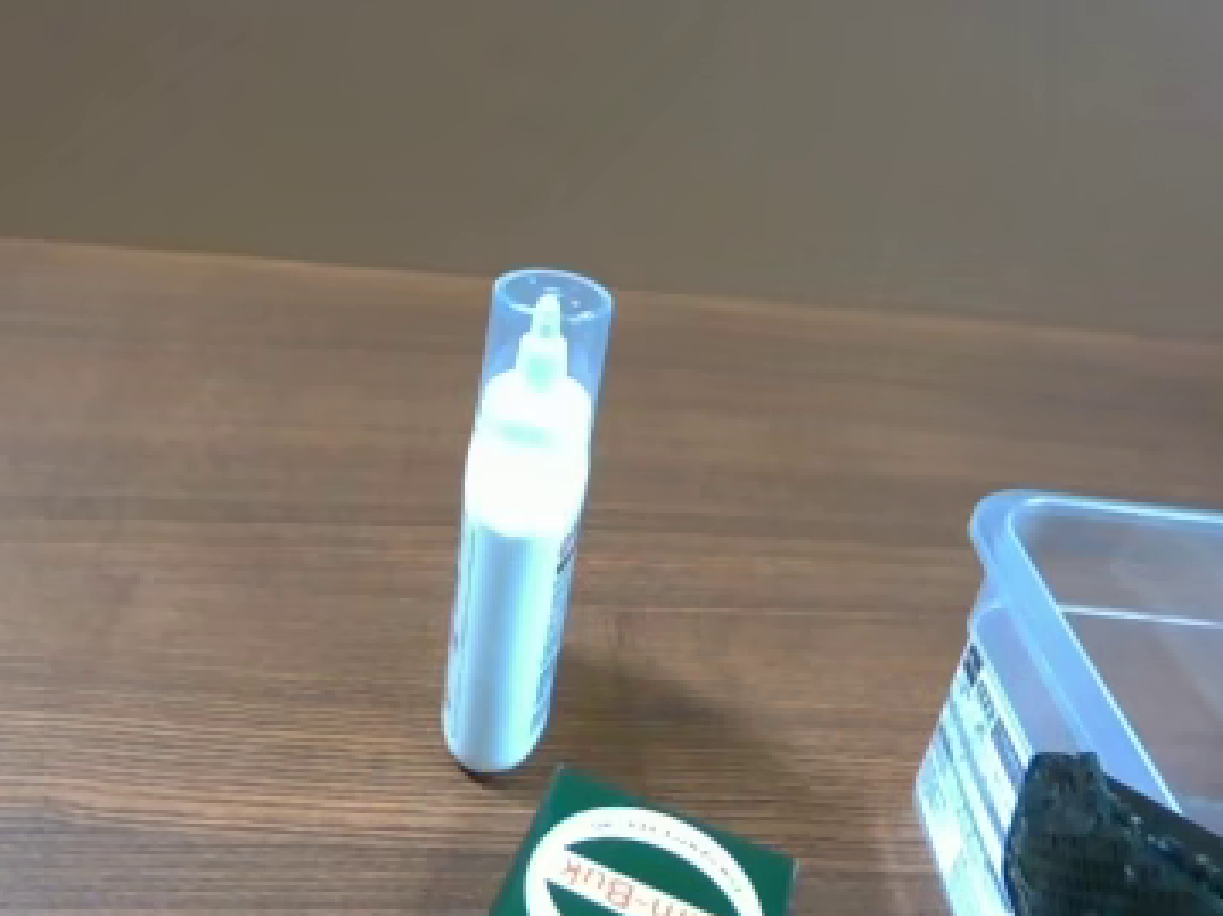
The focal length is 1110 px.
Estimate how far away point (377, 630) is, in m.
0.369
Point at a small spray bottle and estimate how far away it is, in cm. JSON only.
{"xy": [524, 449], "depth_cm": 27.2}
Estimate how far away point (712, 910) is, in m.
0.258
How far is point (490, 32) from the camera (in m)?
0.566
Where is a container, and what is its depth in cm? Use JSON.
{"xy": [1207, 647], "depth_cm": 30.8}
